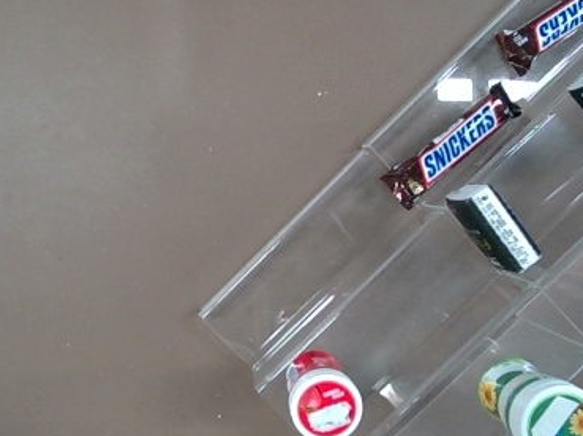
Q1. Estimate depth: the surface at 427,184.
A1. About 54.6 centimeters from the camera.

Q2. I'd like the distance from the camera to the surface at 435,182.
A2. I'd estimate 56.9 centimeters.

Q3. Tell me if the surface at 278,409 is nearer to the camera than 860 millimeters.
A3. yes

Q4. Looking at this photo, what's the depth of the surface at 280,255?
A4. 60.7 centimeters.

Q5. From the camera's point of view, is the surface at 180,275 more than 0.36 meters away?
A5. yes

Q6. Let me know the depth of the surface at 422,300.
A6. The camera is 61.8 centimeters from the surface at 422,300.

